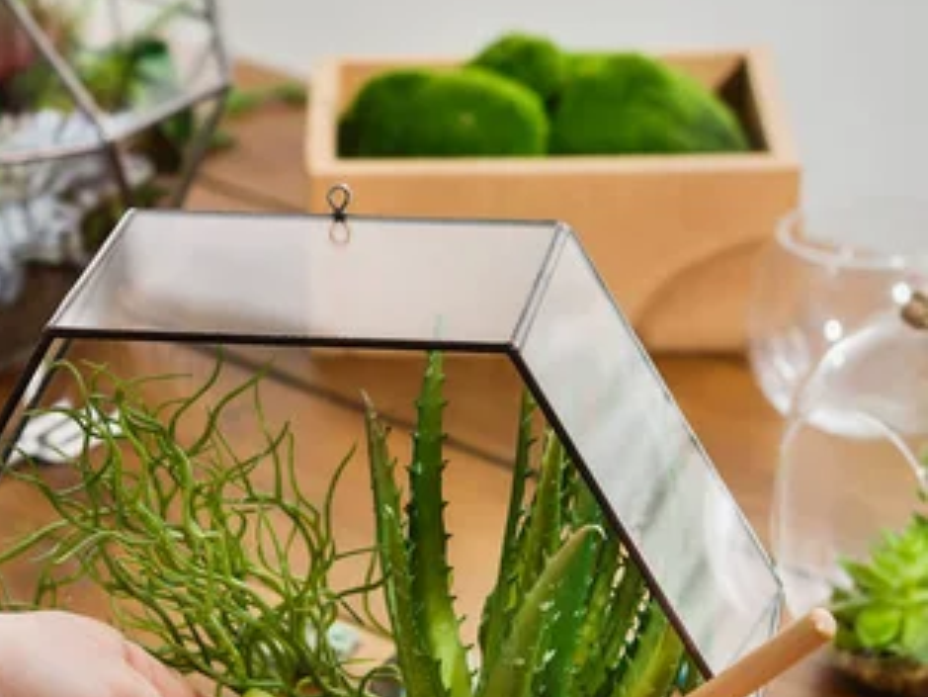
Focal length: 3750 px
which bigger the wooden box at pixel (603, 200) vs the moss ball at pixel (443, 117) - the wooden box
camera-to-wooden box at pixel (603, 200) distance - 5.4 feet
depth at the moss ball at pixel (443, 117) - 5.5 feet
